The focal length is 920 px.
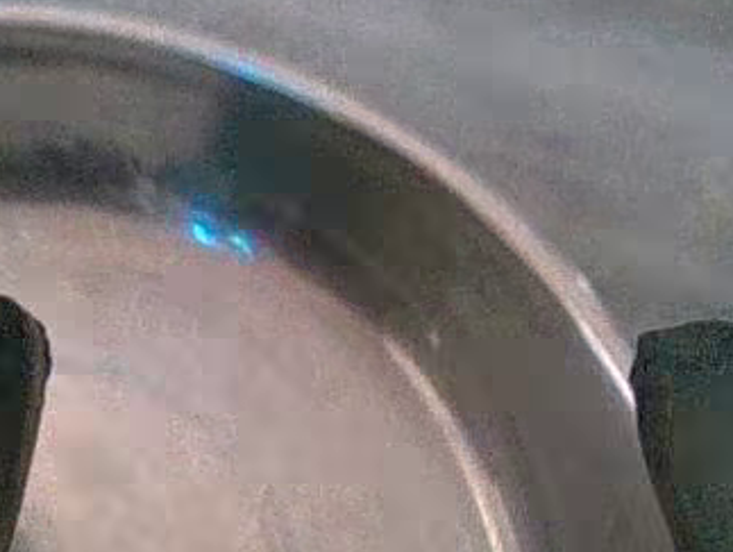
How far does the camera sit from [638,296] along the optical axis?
183 mm

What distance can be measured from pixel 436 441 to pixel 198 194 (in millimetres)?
54

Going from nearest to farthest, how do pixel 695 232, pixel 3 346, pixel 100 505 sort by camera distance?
1. pixel 3 346
2. pixel 100 505
3. pixel 695 232

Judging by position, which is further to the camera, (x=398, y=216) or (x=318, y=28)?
(x=318, y=28)

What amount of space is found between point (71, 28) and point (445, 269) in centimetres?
7.0

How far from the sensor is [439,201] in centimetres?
15.1

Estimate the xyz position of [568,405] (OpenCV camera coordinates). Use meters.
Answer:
(0.031, 0.020, 0.148)

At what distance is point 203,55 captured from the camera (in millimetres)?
145

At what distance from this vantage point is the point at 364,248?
15.2 centimetres

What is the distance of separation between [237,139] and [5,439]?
0.076 meters

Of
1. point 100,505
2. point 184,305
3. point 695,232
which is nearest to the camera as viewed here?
point 100,505

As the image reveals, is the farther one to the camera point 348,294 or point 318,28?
point 318,28

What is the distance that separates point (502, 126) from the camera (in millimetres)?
203

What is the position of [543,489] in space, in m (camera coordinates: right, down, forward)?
(0.026, 0.032, 0.143)

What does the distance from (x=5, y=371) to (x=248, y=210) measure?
7.0cm

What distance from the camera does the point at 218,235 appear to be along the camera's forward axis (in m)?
0.149

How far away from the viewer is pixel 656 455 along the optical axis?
99 mm

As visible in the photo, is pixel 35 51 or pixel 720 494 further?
pixel 35 51

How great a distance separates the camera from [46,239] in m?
0.138

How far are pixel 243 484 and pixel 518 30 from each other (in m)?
0.146

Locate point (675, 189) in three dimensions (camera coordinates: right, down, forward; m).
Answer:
(0.066, -0.019, 0.210)

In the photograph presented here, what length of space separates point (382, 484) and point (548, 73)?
0.123 m

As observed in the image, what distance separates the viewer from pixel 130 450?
4.85 inches
